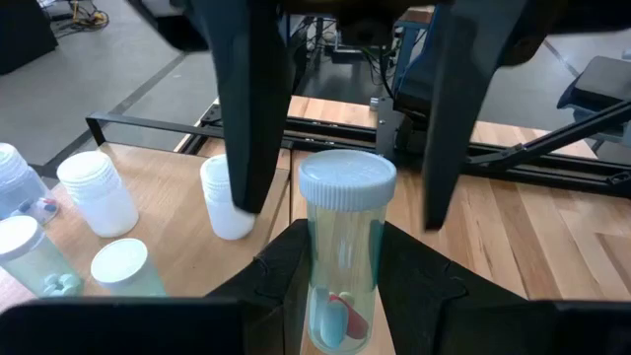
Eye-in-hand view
The surface at column 441, row 208 has a depth from the camera of 0.1 m.
The surface at column 167, row 83 has a depth from the camera of 2.5 m.
The surface at column 193, row 90 has a depth from the camera of 2.4 m.
The surface at column 538, row 87 has a depth from the camera of 2.6 m.
The surface at column 533, row 288 has a depth from the camera of 0.4 m.
The surface at column 139, row 28 has a depth from the camera of 3.3 m.
In the real scene, the surface at column 538, row 87 and the surface at column 533, row 288 are separated by 2.8 m, point to point.
